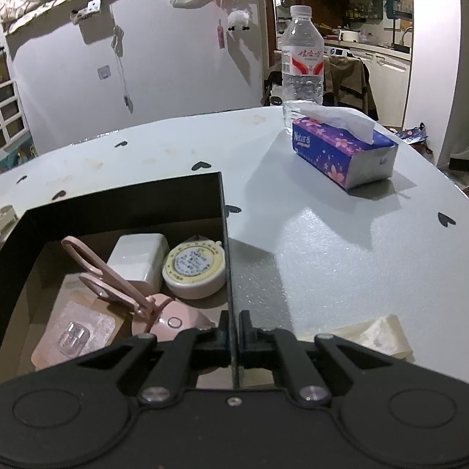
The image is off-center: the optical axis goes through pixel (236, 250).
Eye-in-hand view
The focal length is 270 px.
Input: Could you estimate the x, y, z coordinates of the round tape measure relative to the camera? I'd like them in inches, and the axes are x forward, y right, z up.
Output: [7.8, -1.3, -0.5]
